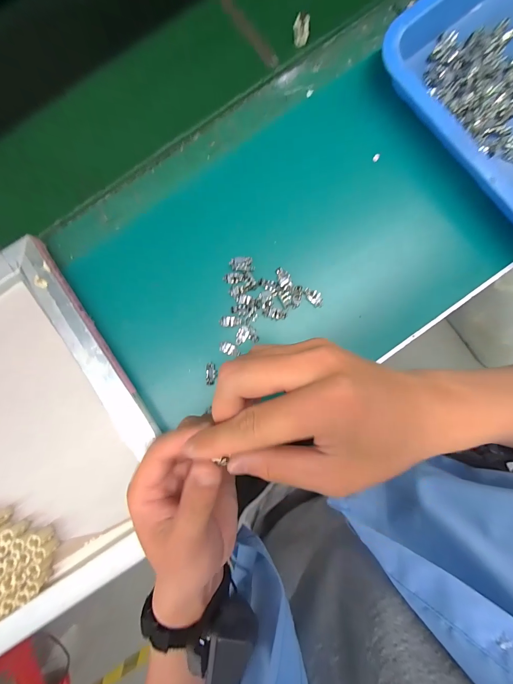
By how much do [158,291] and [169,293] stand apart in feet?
0.05

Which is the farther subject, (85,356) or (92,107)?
(92,107)

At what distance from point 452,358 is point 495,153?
89.6cm

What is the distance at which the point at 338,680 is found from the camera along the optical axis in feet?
0.58

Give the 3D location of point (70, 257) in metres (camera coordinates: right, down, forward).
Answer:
(-0.220, -0.100, 0.328)

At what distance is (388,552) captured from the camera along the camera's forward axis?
21.7cm

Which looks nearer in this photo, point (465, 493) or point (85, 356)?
point (465, 493)

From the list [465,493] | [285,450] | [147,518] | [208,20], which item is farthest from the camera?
[208,20]

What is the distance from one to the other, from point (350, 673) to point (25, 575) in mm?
330

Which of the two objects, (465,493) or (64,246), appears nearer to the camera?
(465,493)

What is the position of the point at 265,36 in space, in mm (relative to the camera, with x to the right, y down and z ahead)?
(12, -385, 349)

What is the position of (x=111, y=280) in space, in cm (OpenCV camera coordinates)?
(-16.7, -7.1, 32.0)

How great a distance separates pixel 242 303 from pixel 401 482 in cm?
25.1

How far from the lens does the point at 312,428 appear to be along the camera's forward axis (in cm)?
12.8

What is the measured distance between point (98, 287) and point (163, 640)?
32.9 centimetres

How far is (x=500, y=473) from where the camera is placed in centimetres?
23.6

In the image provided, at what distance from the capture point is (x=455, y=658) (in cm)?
15.6

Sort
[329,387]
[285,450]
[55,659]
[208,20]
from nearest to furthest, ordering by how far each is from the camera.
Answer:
[329,387] < [285,450] < [208,20] < [55,659]

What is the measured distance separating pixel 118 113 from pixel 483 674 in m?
0.63

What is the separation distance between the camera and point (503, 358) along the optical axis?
0.89 m

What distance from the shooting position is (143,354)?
0.33 metres

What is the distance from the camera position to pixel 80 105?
348 mm

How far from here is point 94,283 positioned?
320 mm
